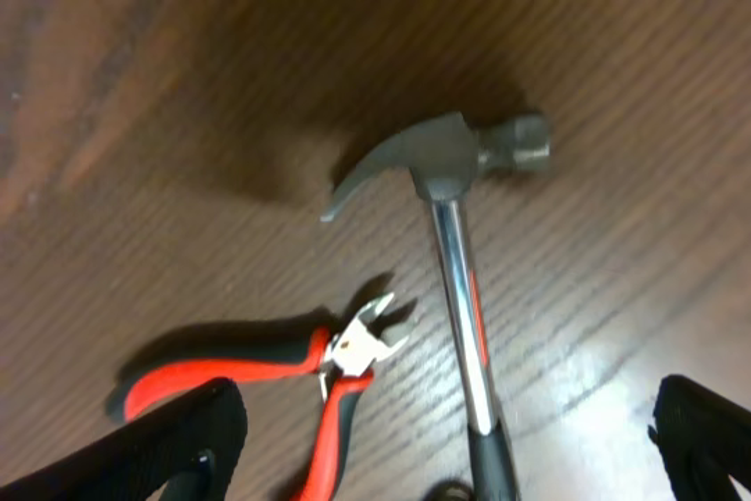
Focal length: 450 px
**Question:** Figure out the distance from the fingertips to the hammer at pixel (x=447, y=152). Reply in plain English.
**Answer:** I'd put it at 6.7 centimetres.

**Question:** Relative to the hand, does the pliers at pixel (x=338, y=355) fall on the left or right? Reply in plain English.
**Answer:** Left, judging by the image.

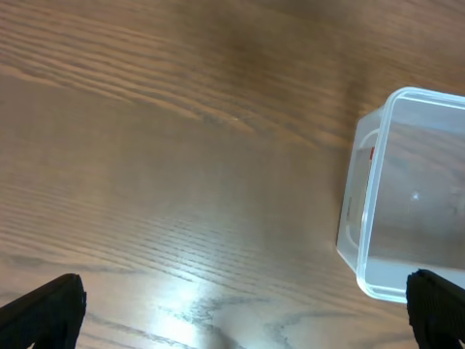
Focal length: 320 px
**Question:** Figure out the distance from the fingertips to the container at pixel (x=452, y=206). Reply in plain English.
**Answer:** I'd put it at 37.0 centimetres.

